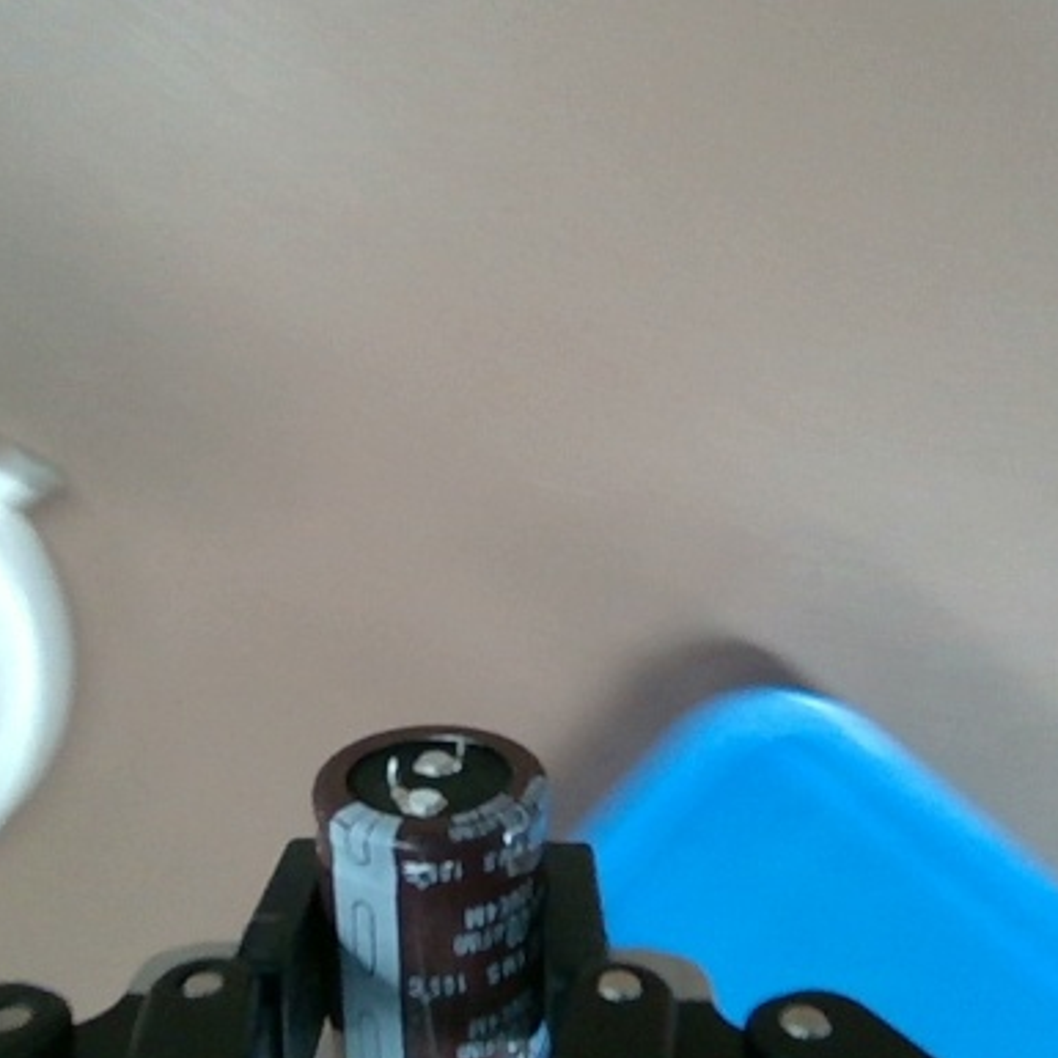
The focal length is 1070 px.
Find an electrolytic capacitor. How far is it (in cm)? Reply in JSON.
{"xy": [432, 927], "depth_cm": 12.6}
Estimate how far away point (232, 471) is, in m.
0.333
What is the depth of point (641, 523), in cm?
33.6
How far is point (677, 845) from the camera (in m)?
0.356
